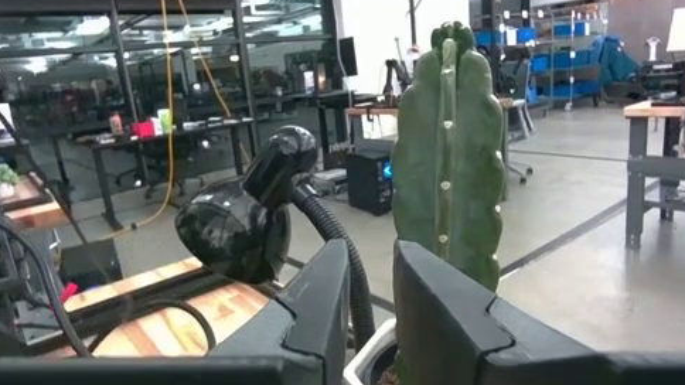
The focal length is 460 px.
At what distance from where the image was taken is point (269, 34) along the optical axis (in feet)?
16.214

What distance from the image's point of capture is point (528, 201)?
145.19 inches

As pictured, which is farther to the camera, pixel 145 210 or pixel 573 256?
pixel 145 210

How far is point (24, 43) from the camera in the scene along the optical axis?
4025 mm

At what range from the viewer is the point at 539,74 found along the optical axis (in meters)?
5.586

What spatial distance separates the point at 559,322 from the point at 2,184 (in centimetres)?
235.7

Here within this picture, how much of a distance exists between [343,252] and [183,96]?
4.899m

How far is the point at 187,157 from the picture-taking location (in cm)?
447.8

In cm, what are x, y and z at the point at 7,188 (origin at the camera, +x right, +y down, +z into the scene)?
(-129.0, -1.3, 173.8)

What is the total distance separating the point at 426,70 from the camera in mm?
269

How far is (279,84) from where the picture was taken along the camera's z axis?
5.032 m

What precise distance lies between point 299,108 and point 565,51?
127.82 inches

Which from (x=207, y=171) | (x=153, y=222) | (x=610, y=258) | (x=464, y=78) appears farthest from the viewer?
(x=207, y=171)

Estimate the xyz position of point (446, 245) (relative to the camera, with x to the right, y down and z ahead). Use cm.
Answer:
(6.1, 3.1, 27.3)

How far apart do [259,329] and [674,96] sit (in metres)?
3.091

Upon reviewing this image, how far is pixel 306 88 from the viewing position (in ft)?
15.943

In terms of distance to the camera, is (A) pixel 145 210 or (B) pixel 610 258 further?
(A) pixel 145 210

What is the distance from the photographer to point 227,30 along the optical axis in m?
4.724

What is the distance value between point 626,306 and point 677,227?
1.162 metres

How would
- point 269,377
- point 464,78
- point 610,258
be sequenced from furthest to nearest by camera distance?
point 610,258 > point 464,78 > point 269,377

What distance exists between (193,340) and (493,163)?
532 millimetres

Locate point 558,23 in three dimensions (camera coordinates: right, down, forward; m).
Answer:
(2.535, -1.987, 5.402)

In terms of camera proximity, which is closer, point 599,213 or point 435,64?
point 435,64
